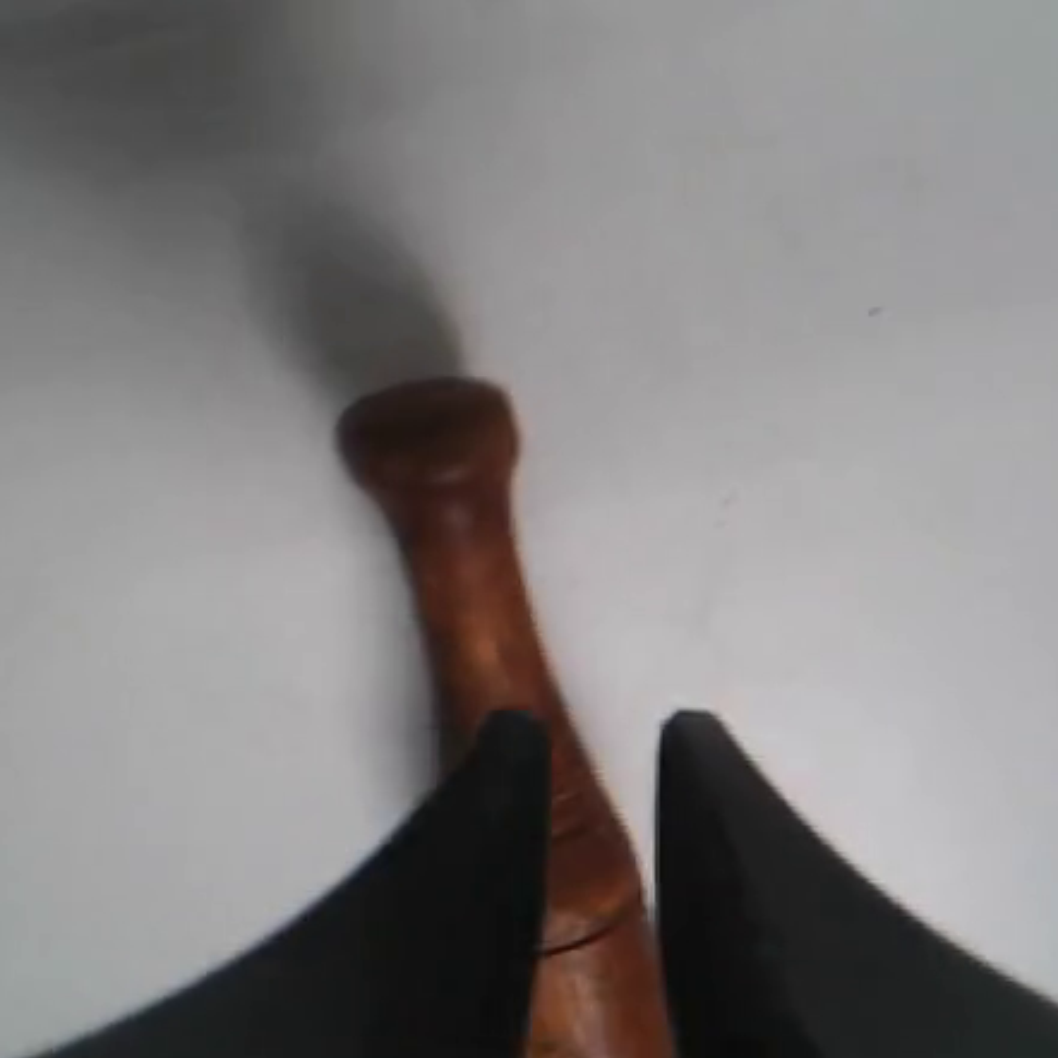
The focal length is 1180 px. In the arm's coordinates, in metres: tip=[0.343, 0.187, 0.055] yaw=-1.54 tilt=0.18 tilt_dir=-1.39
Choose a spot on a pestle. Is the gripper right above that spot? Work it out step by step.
Pestle: at (452, 540)
Going straight down, the gripper lands at: (535, 660)
Gap right in the picture ≈ -0.011 m
Gap up in the picture ≈ 0.018 m
Picture right, in the arm's axes = (cos(yaw), sin(yaw)) = (cos(-1.54), sin(-1.54)) = (0.031, -1.000)
Picture up, in the arm's axes = (-sin(yaw), cos(yaw)) = (1.000, 0.031)
Move = gap right × picture right + gap up × picture up = -0.011 × (0.031, -1.000) + 0.018 × (1.000, 0.031) = (0.018, 0.012) m
Goal = tip + move = (0.343, 0.187) + (0.018, 0.012) = (0.361, 0.199) m
Distance to move = √(0.018² + 0.012²) = 0.022 m
Lined up (within 0.02 m)? 0.022 ≥ 0.02, so no
